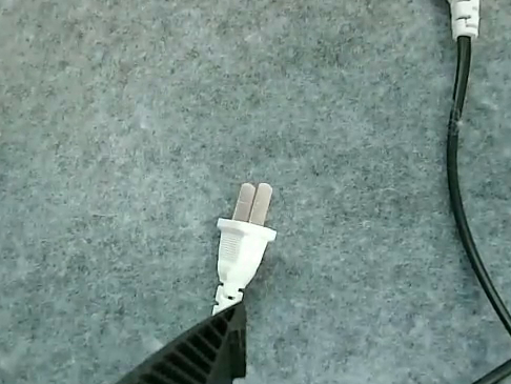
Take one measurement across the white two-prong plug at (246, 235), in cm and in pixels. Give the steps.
Physical size ≈ 4.0 cm
Opposite edges: (243, 289), (249, 183)
Size in pixels = √((249 − 243)² + (289 − 183)²) = 106 px
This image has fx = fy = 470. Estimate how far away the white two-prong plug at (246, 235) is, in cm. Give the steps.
Depth = focal length × physical size ÷ size in pixels = 470 × 4.0 ÷ 106 = 17.7 cm
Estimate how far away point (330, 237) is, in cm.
17.9
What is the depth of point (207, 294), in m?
0.18
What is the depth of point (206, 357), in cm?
10.9
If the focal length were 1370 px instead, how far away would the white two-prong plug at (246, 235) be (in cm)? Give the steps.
Depth = focal length × physical size ÷ size in pixels = 1370 × 4.0 ÷ 106 = 51.7 cm
